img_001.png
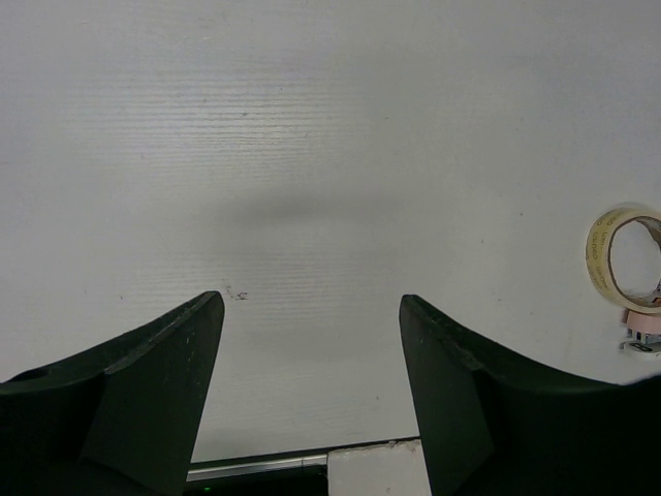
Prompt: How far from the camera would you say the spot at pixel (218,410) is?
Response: 31.4 centimeters.

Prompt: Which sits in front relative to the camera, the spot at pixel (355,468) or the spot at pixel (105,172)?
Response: The spot at pixel (105,172).

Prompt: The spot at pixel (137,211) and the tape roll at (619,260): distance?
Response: 39.6 centimeters.

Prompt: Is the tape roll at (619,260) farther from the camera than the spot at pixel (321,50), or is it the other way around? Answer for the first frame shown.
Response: The tape roll at (619,260).

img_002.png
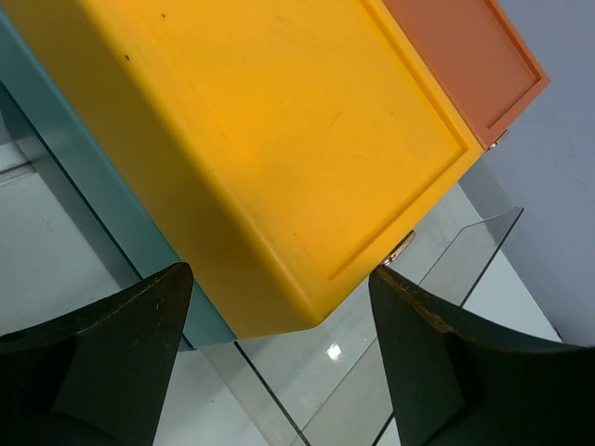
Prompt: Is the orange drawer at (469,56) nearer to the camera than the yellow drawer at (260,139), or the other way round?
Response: The yellow drawer.

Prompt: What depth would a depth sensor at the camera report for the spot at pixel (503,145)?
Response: 59.8 centimeters.

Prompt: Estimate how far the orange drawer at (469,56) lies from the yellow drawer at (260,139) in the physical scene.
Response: 20.1 centimeters.

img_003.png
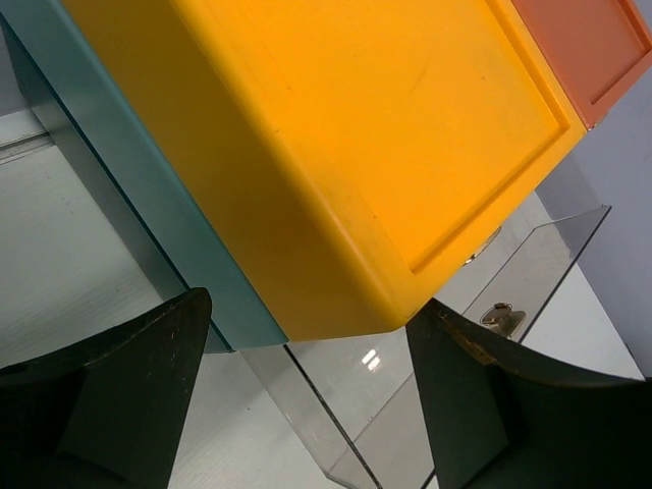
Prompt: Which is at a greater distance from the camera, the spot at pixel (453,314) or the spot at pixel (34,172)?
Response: The spot at pixel (34,172).

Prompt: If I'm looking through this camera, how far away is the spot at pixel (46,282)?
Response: 26.3 centimeters.

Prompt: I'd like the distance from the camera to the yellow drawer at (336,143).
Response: 12.0 centimeters.

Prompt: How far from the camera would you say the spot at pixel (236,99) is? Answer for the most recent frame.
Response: 11.0 centimeters.

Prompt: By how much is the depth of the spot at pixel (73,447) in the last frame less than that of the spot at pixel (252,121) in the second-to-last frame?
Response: 7.2 centimeters.

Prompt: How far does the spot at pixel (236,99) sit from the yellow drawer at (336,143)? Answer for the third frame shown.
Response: 3.1 centimeters.

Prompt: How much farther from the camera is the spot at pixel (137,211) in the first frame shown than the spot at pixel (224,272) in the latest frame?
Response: 9.0 centimeters.

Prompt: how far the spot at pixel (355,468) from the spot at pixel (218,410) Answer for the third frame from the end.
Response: 12.9 centimeters.

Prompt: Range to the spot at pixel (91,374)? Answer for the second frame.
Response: 7.6 centimeters.

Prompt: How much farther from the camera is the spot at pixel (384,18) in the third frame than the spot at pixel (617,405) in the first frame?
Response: 10.3 centimeters.

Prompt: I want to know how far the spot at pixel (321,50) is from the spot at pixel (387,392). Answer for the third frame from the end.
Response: 26.8 centimeters.

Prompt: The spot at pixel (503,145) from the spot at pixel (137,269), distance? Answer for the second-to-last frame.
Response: 59.9 centimeters.

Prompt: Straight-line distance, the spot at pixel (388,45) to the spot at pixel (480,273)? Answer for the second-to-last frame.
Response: 21.2 centimeters.

